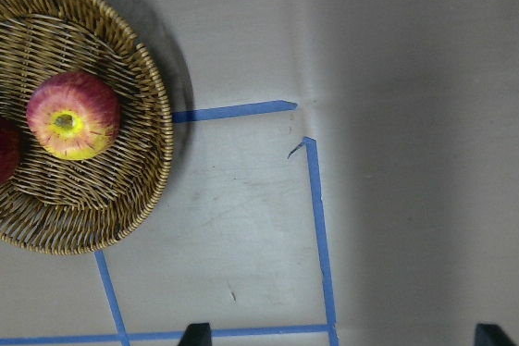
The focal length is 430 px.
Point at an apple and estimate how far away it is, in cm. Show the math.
Pixel: (72, 110)
Edges: (37, 140), (112, 90)
Apparent span = √((112 − 37)² + (140 − 90)²) = 90 px
Actual span ≈ 7.0 cm
Distance = focal length × actual span / apparent span = 430 × 7.0 / 90 = 33.4 cm
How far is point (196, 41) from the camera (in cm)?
36.9
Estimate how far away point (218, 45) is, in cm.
36.9
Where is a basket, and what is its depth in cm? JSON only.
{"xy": [62, 207], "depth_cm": 42.3}
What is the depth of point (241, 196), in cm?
41.4
